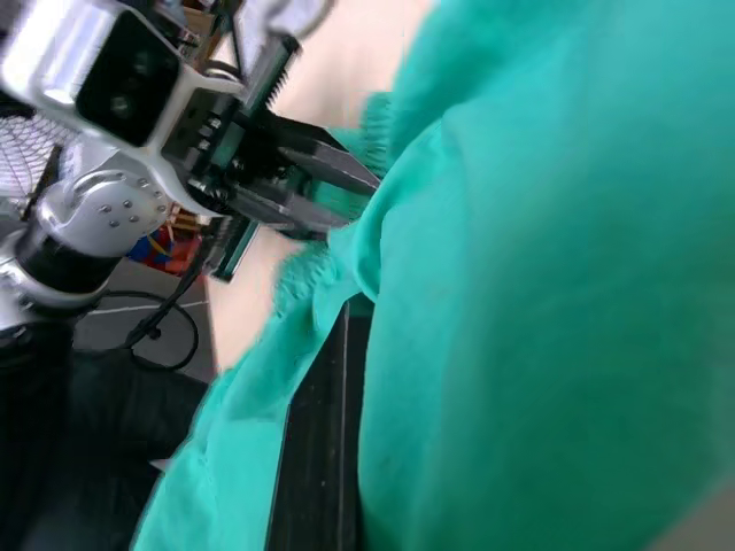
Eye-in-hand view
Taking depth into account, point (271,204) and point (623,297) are 0.139 meters apart.
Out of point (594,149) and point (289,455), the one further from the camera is point (594,149).
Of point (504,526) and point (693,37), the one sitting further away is point (693,37).
